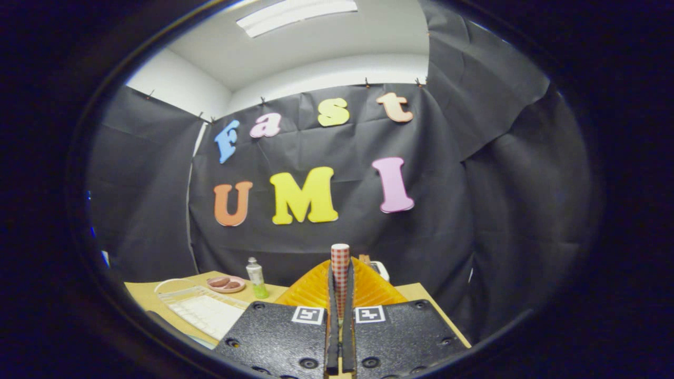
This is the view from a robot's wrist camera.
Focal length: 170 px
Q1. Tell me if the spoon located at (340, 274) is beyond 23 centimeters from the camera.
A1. no

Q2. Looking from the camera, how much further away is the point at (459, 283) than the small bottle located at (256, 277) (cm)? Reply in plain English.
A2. It's 14 centimeters deeper.

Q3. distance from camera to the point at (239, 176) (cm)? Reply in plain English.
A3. About 91 centimeters from the camera.

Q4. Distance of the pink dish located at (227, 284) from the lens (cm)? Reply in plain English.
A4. 54 centimeters.

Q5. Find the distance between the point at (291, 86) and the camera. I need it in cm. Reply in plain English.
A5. Around 128 centimeters.

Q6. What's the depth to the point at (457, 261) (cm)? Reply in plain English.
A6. Roughly 69 centimeters.

